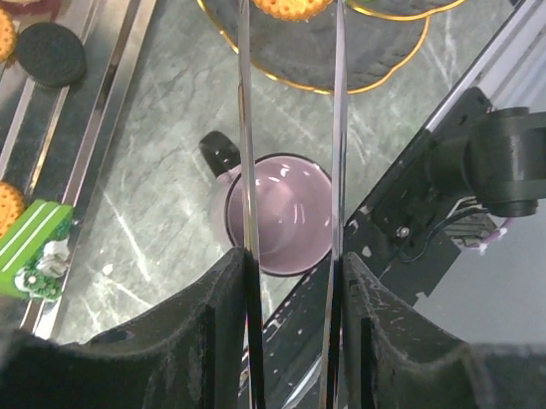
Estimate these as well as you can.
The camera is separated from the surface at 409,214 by 42.9 centimetres.
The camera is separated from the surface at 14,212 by 32.7 centimetres.
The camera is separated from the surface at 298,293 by 40.3 centimetres.
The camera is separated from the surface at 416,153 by 44.2 centimetres.
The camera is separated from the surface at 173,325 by 8.4 centimetres.
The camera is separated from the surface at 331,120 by 41.7 centimetres.
